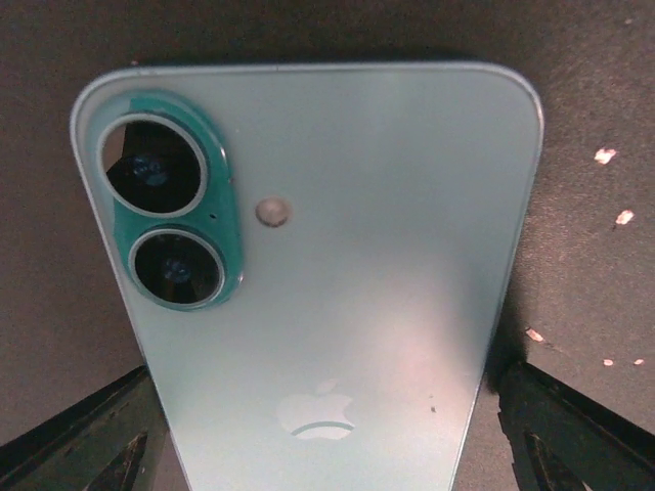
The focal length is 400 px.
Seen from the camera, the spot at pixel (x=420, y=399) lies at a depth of 8.8 cm.
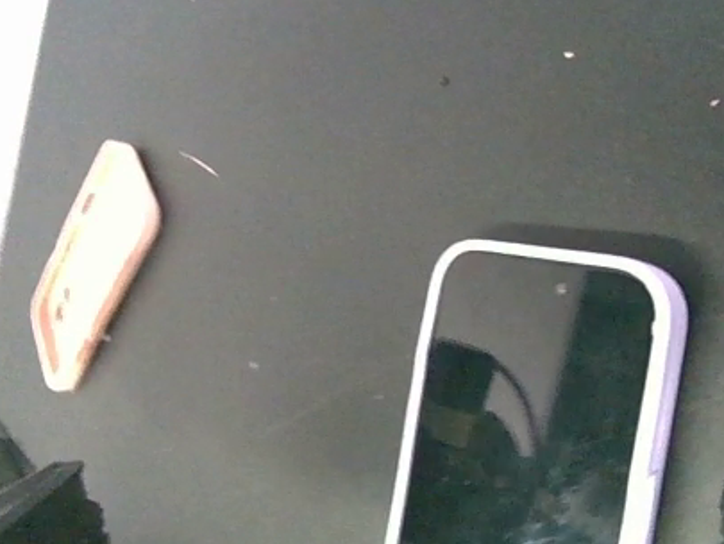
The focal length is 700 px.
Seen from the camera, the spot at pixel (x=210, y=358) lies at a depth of 32.6 cm.
